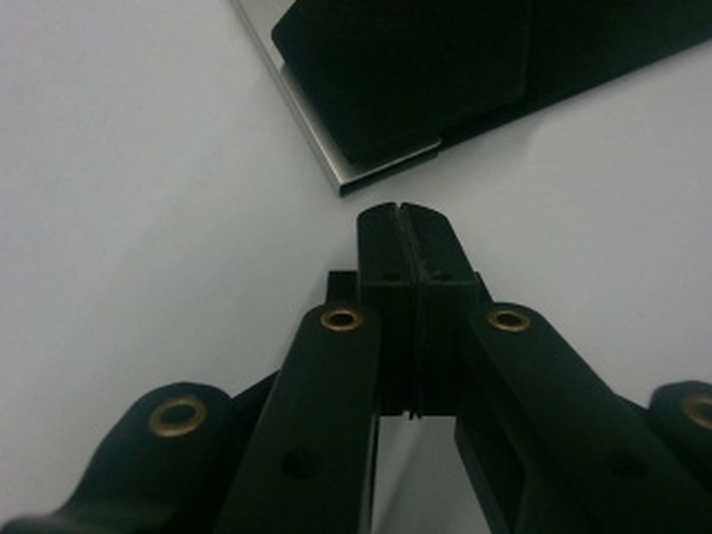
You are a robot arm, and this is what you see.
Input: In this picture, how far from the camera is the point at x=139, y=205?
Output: 4.7 inches.
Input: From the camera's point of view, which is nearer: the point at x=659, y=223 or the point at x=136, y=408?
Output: The point at x=136, y=408.
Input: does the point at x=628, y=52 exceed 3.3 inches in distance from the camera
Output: Yes.
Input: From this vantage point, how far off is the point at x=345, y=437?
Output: 2.1 inches.
